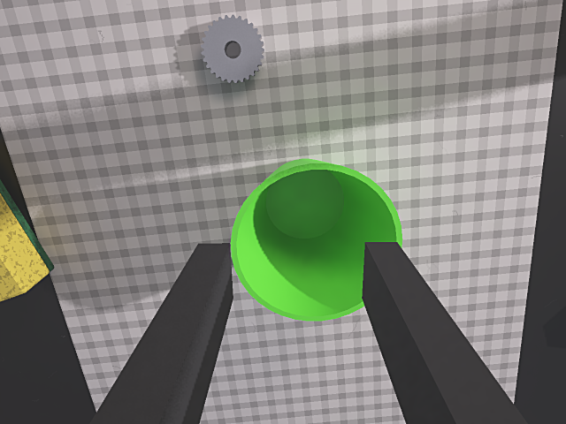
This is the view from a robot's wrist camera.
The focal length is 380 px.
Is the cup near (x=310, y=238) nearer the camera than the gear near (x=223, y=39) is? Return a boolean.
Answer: False
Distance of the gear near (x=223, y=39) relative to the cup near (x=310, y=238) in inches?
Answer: 5.6
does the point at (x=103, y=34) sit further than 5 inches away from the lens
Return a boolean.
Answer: True
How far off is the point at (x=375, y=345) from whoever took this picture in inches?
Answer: 12.2
